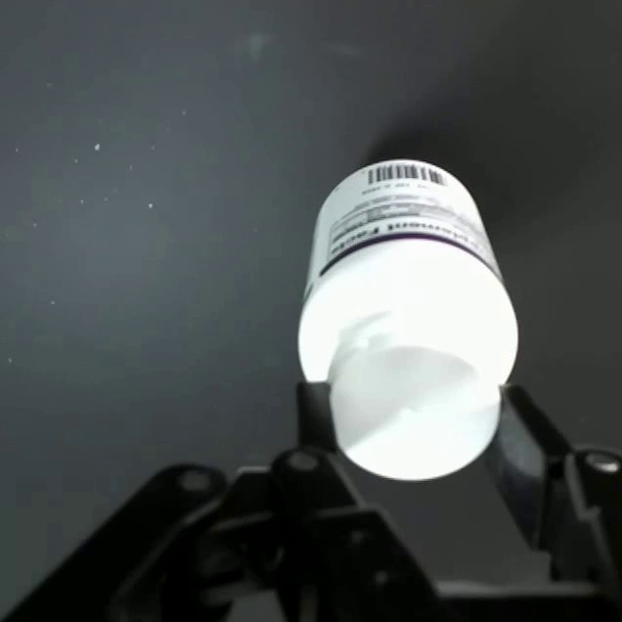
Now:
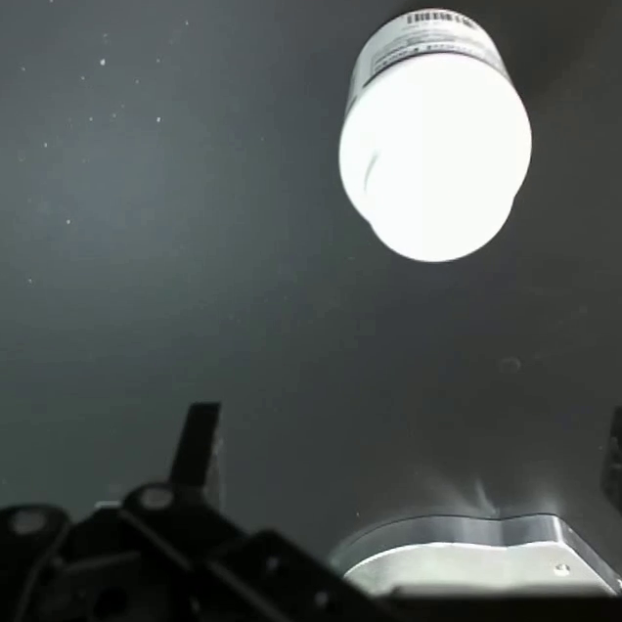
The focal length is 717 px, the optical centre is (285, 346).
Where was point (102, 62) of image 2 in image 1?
[96, 145]
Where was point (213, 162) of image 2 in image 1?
[203, 251]
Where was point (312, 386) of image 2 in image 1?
hidden
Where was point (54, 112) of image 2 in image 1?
[43, 194]
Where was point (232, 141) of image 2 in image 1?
[223, 231]
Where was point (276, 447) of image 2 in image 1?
hidden
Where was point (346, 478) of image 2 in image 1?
hidden
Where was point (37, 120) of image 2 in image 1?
[26, 201]
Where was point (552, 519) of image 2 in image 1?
out of view
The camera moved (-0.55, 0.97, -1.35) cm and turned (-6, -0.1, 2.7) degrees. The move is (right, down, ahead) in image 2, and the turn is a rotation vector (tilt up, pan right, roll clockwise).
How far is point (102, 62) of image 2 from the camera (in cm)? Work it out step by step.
Match in image 1: (96, 145)
Lens distortion: small
With the camera's turn undone = (96, 145) rotated by (6, 0.1, -2.7) degrees = (79, 71)
Parallax in x = 79 − 102 = -23 px
Pixels from centre = 79 − 285 = -206 px
Depth = (focal length × move right − pixels from centre × move ahead) / parallax = (717 × (-0.55) − (-206) × (-1.35)) / (-23) = (-394.35 − 278.1) / (-23) = -672.45 / (-23) = 29.2 cm
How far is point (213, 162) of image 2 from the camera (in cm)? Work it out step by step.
Match in image 1: (203, 251)
Lens distortion: small
With the camera's turn undone = (203, 251) rotated by (6, 0.1, -2.7) degrees = (196, 177)
Parallax in x = 196 − 213 = -17 px
Pixels from centre = 196 − 285 = -89 px
Depth = (focal length × move right − pixels from centre × move ahead) / parallax = (717 × (-0.55) − (-89) × (-1.35)) / (-17) = (-394.35 − 120.15) / (-17) = -514.5 / (-17) = 30.3 cm
